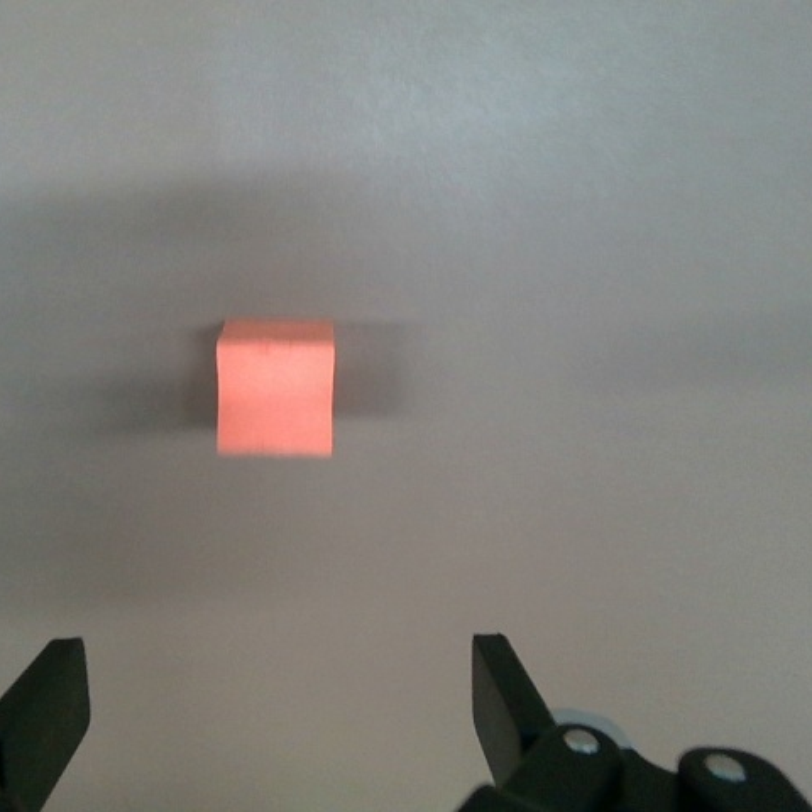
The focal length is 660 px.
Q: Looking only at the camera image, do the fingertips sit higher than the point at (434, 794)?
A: yes
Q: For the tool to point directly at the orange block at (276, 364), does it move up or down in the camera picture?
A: up
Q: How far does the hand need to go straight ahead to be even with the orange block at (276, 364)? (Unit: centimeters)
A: 18
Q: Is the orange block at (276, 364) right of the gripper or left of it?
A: left
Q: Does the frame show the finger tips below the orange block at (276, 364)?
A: yes
